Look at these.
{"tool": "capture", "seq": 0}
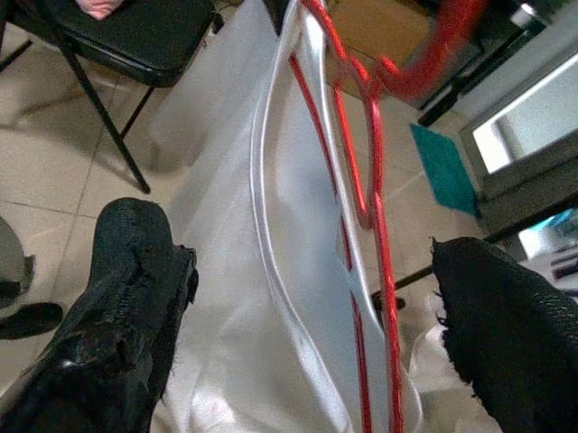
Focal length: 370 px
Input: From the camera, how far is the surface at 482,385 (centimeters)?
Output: 7.9 centimeters
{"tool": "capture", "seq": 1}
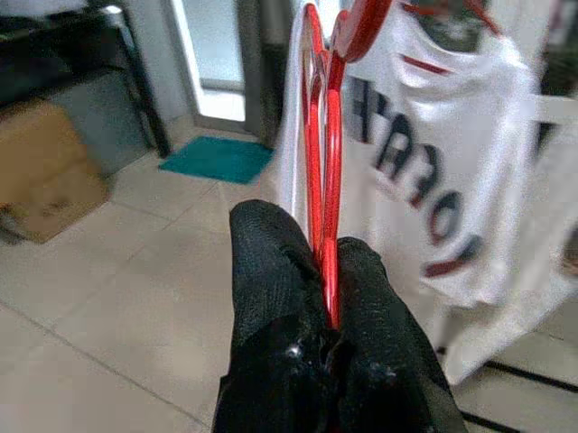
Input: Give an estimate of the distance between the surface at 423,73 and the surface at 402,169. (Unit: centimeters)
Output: 13.6 centimeters
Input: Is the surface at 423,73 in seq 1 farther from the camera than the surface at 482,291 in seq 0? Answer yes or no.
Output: Yes
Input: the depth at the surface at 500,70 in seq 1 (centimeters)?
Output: 35.0 centimeters
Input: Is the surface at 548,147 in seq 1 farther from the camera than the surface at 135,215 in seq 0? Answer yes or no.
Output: Yes
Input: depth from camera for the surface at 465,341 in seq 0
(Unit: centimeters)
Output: 8.4 centimeters
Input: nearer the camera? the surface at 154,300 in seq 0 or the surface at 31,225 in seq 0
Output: The surface at 154,300 in seq 0
